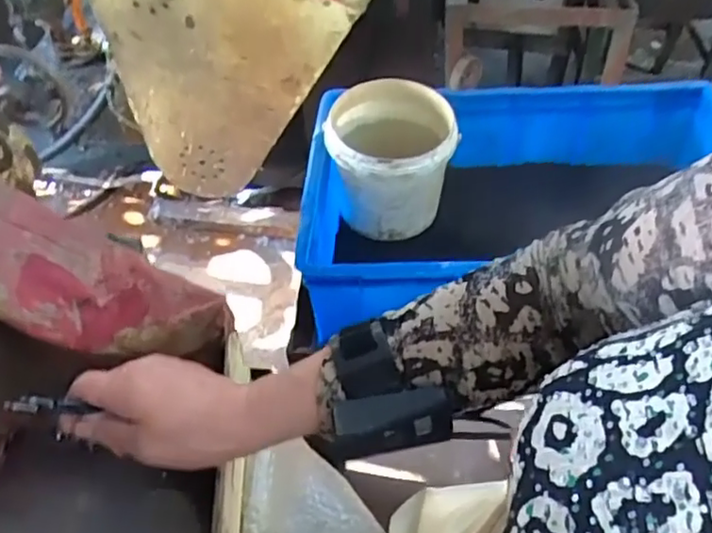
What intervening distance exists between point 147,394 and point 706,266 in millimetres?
318

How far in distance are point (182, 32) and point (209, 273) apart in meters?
0.68

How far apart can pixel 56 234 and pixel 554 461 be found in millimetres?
436

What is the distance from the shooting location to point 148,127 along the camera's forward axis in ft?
4.94

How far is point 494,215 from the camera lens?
101.8 centimetres

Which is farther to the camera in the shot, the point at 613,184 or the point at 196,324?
the point at 613,184

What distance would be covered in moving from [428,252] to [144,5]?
2.530 feet

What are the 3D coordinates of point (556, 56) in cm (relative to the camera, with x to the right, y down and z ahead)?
(63.7, -66.8, 200.3)

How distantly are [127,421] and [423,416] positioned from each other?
18.3cm

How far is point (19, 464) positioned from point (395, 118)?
0.61 metres

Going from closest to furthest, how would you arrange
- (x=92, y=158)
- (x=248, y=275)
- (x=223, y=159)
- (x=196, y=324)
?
(x=196, y=324) < (x=223, y=159) < (x=248, y=275) < (x=92, y=158)

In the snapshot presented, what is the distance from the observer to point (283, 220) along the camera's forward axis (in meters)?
1.82

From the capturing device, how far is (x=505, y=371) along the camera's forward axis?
0.39 meters

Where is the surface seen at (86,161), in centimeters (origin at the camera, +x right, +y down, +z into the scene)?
(-84.2, -32.9, 201.2)

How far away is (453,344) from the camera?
381 millimetres

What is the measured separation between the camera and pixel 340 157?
30.19 inches

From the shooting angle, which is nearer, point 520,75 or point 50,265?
point 50,265

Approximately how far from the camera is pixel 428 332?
38.7 cm

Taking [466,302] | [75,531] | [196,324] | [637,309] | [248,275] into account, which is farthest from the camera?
[248,275]

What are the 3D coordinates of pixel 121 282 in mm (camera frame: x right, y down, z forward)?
(-190, 13, 520)

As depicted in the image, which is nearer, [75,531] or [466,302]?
[466,302]

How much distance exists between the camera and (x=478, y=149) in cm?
92.4

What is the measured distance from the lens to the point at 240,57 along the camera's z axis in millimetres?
1296
